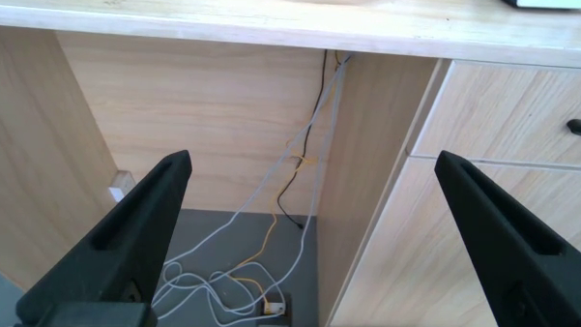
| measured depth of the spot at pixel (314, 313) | 110.7cm |
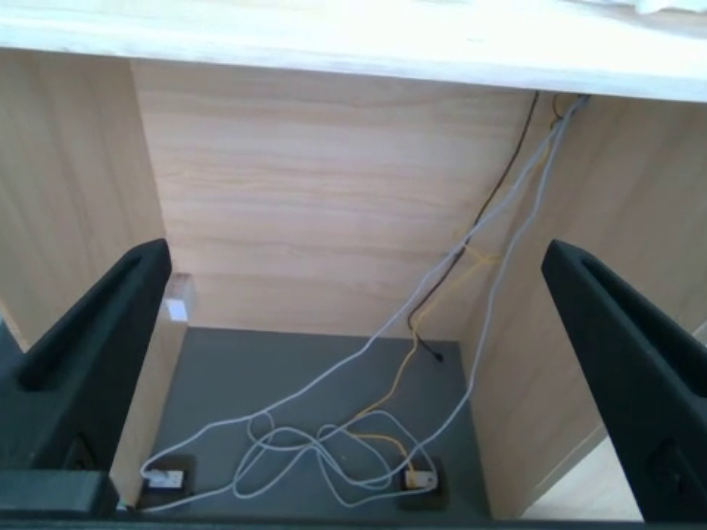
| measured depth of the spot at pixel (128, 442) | 97.4cm |
